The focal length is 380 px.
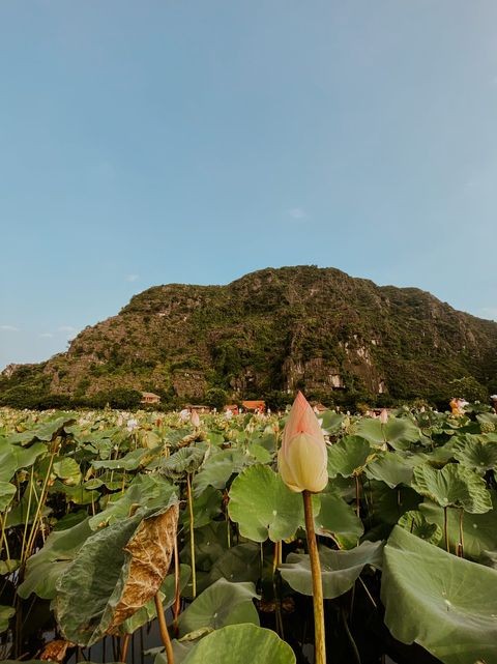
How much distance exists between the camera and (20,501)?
7.08 feet

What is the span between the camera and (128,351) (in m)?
64.8

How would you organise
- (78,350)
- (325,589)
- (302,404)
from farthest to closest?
(78,350) > (325,589) > (302,404)

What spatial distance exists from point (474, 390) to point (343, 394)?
31202 millimetres

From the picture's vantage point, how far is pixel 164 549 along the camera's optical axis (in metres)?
0.54

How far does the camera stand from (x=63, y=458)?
220 centimetres

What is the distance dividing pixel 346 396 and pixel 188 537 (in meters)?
51.9

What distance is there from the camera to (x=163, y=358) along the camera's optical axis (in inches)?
2594

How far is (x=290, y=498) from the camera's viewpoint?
3.93 feet

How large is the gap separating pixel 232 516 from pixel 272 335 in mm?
74269

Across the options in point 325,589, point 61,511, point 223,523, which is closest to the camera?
point 325,589

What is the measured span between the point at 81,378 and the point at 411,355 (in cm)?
5635

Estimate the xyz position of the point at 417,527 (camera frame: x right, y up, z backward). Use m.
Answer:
(0.53, -0.61, -1.19)

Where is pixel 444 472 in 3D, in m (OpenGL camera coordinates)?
(0.63, -0.46, -1.22)

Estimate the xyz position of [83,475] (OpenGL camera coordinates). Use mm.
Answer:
(-1319, -1149, -3023)

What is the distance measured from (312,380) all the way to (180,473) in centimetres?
5828

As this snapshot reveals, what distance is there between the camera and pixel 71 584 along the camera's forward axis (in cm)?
56

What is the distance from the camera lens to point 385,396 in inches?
2167

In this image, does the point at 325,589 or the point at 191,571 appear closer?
the point at 325,589

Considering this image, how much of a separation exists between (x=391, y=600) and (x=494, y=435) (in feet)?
5.81

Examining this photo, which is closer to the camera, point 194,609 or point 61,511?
point 194,609

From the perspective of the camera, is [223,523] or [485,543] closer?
[485,543]

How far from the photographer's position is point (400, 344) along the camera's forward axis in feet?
240
